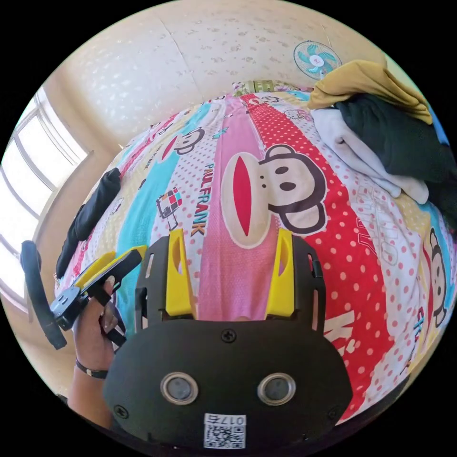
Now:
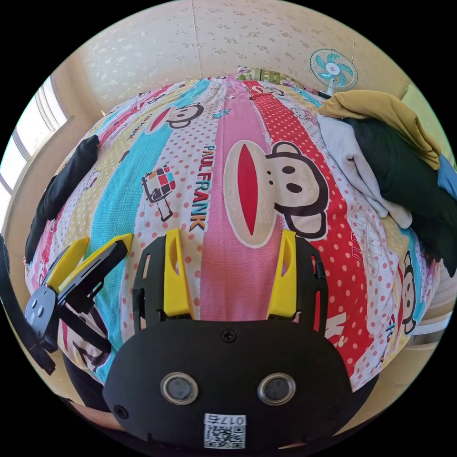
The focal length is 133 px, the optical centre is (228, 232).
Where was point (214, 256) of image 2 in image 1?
[212, 258]
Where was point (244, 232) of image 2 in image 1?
[240, 234]
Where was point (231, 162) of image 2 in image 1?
[228, 175]
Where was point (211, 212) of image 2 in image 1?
[210, 219]
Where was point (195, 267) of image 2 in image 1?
[195, 269]
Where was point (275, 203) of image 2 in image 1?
[269, 204]
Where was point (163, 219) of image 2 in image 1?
[170, 230]
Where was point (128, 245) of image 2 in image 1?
[142, 254]
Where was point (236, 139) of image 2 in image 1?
[232, 153]
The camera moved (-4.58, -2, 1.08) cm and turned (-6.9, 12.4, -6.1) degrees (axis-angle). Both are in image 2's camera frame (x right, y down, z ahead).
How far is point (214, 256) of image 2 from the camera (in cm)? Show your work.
In image 1: (212, 258)
Lens distortion: small
Without the rotation = (212, 258) rotated by (6.9, -12.4, 6.1) degrees = (180, 239)
Shift in x = 180 - 214 = -34 px
Pixels from centre = 180 - 228 = -48 px
Depth = (focal length * move right - pixels from centre * move ahead) / shift = (133 * (-4.58) - (-48) * 1.08) / (-34) = (-609.14 - (-51.84)) / (-34) = -557.3 / (-34) = 16.4 cm
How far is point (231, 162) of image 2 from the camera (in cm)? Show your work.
In image 1: (228, 175)
Lens distortion: too large to triangulate
Estimated depth ≈ 22.8 cm
